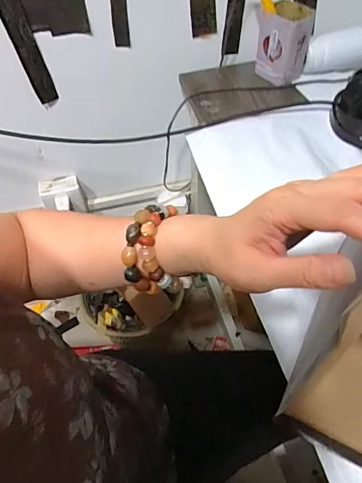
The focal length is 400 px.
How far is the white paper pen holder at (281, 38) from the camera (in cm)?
69.7
